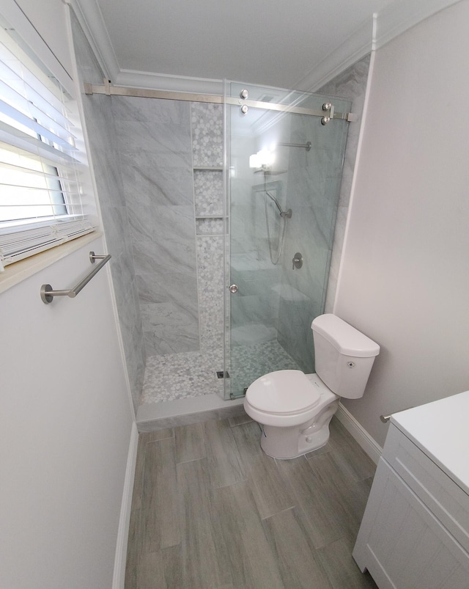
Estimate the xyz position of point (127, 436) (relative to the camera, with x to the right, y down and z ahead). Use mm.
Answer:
(-621, 822, 1430)

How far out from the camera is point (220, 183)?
2158 mm

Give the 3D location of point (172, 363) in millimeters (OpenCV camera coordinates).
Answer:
(-599, 666, 2391)

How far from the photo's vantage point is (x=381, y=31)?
1.24m

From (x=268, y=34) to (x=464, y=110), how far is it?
3.44 feet

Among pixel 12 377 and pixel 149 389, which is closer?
pixel 12 377

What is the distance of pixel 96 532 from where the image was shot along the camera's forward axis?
2.80 ft

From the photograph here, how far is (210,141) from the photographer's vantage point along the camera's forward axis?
202 cm

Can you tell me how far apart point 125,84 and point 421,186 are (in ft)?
6.59

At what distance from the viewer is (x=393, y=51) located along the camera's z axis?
1.24 metres

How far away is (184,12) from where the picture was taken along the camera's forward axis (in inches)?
46.9

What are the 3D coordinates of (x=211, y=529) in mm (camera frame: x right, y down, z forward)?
(-113, 1156, 1216)

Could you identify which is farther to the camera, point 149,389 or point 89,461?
point 149,389

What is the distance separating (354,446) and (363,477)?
0.67 feet

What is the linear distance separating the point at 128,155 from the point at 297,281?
1.65m

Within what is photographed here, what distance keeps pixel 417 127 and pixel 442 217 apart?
0.45 meters

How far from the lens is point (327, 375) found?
5.09ft

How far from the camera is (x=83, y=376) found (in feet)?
2.91

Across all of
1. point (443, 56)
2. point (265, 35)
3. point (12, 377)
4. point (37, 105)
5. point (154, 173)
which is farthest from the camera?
point (154, 173)

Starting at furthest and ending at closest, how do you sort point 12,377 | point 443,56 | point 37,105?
point 443,56 > point 37,105 > point 12,377

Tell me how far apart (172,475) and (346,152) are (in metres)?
2.24

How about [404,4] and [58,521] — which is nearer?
[58,521]

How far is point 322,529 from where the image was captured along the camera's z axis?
4.00 ft
